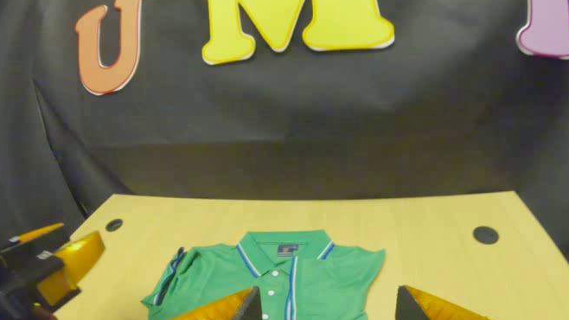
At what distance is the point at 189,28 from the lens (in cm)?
46.1

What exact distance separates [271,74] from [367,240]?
1.252ft

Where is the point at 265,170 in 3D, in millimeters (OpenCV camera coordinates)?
(-42, 26, 584)

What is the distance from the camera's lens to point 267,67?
1.516 ft

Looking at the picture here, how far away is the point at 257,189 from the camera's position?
62.8 centimetres

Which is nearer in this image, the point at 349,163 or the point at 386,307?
the point at 386,307

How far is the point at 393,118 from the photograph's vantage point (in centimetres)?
44.6

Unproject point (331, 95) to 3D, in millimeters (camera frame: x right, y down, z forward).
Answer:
(78, -125, 455)

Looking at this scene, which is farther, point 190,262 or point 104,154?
point 104,154

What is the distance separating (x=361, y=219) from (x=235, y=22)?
493 mm

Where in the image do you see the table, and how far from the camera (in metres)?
(447, 233), 0.437 metres

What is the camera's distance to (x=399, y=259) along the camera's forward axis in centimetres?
41.0

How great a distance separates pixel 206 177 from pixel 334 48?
42.7cm

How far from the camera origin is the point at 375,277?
387mm

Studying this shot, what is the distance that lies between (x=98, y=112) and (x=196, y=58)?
14.45 inches

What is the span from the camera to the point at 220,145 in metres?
0.563

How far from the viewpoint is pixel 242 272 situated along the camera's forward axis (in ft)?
1.404

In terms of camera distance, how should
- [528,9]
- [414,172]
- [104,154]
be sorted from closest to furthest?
1. [528,9]
2. [414,172]
3. [104,154]
